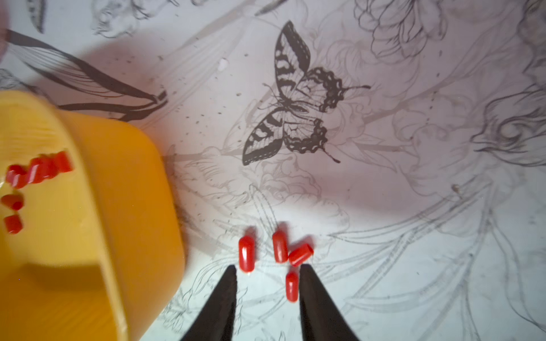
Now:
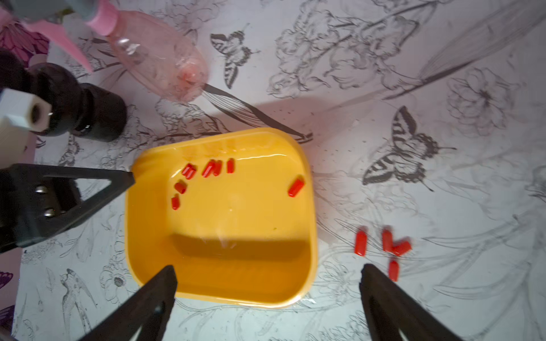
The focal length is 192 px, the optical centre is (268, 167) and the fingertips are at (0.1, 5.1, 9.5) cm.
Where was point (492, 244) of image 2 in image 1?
[422, 233]
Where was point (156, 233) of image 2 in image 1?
out of view
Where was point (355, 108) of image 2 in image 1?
[220, 38]
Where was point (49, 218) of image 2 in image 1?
out of view
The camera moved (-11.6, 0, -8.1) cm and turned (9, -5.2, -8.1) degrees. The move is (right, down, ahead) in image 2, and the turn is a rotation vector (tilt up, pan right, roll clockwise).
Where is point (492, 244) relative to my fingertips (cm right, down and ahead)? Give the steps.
Match in image 1: (422, 233)
Lens distortion: small
Without the rotation = (422, 233) rotated by (-9, 5.2, 8.1) degrees = (453, 303)
Shift in y = 303 - 244 = 59 px
Pixels from centre = 303 - 167 = 136 px
Depth = (focal length · move down - pixels from centre · move ahead) / shift = (192 · 0 - 136 · (-8.1)) / 59 = (0 - (-1101.6)) / 59 = 1101.6 / 59 = 18.7 cm
Right of the camera ≈ 21.9 cm
Down from the camera ≈ 7.0 cm
Offset = (right, down, depth) - fingertips = (21.9, 7.0, 18.7) - (0.1, 5.1, 9.5) = (21.8, 1.9, 9.2) cm
Between the fingers? no
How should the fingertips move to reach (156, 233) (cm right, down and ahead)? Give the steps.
Match in image 1: out of view, so can't triangulate
Depth by eye ≈ 28.9 cm
Right of the camera ≈ -16.9 cm
Down from the camera ≈ 9.3 cm
Offset = (right, down, depth) - fingertips = (-16.9, 9.3, 28.9) - (0.1, 5.1, 9.5) = (-17.0, 4.2, 19.4) cm
Between the fingers? no
